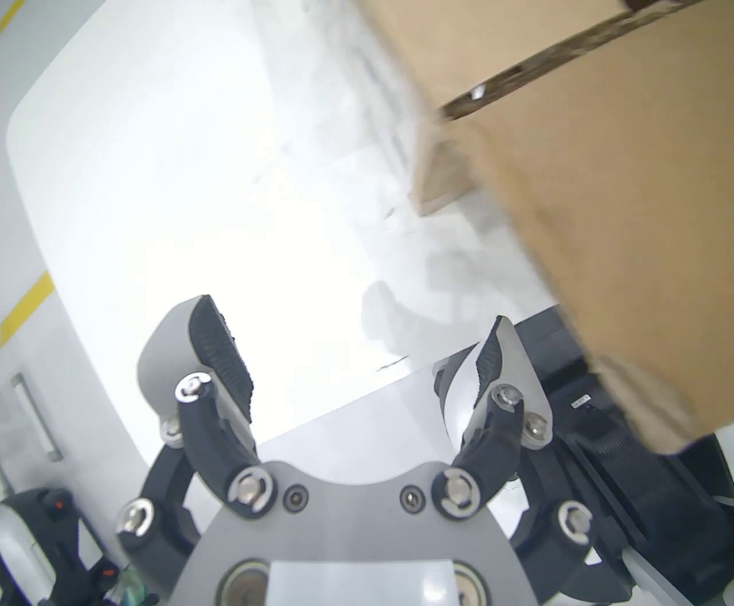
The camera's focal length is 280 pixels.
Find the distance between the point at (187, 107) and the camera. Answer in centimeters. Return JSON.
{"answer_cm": 28.7}
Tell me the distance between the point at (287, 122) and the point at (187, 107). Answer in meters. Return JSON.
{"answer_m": 0.123}
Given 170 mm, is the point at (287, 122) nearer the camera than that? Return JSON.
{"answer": false}
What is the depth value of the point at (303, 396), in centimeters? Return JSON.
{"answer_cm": 30.1}
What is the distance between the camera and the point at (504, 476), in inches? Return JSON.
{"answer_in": 2.7}
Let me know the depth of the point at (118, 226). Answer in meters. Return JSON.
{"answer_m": 0.318}
